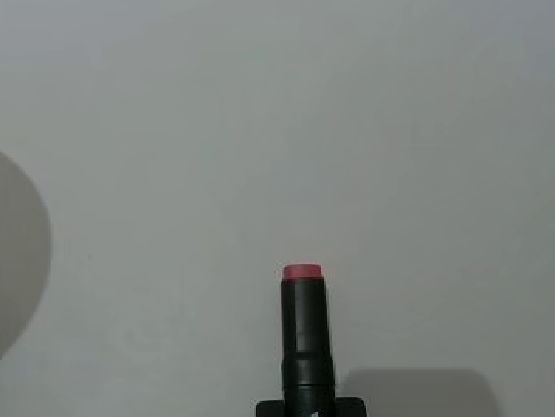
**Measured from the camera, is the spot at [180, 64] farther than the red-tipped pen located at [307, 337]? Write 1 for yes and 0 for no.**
1

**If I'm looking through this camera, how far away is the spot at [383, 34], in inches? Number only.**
10.0

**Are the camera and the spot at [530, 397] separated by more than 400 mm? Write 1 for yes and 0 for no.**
0

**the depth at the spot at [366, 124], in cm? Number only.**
24.0

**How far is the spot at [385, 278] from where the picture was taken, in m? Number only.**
0.218

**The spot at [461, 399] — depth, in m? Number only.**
0.203

